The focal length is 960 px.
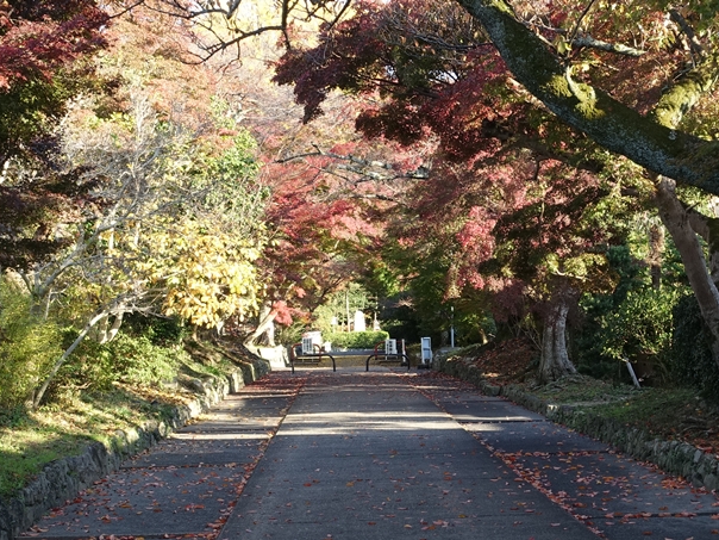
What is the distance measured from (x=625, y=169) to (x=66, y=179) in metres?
6.56

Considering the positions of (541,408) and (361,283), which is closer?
(541,408)

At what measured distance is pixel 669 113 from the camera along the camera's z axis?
28.6 ft

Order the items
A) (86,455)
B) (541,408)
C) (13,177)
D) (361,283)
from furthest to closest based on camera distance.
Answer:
(361,283), (541,408), (13,177), (86,455)

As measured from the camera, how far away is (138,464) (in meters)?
12.3

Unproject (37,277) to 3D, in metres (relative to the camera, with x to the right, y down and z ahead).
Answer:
(-4.52, 0.10, 13.50)

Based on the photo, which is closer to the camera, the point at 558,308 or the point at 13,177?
the point at 13,177

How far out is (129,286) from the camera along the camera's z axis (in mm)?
14703

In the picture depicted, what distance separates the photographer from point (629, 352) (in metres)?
19.5

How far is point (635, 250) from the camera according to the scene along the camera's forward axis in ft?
74.9

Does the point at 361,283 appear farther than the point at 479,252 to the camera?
Yes

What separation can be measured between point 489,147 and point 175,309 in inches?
228

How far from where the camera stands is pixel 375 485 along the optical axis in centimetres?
1018

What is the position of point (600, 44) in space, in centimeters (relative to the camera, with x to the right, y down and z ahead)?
(273, -255, 1084)

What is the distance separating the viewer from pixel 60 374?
13.9 meters

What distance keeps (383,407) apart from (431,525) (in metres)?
11.7

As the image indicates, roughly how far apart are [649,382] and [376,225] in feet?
55.0

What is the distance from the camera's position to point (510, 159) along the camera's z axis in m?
15.4

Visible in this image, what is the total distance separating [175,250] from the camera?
1497 centimetres

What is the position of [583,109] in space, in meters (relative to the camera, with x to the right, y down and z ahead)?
(1.72, -1.23, 7.33)

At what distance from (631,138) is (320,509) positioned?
4.37 m

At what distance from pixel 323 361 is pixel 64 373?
101ft

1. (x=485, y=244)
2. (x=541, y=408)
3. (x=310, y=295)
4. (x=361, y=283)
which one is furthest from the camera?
(x=361, y=283)
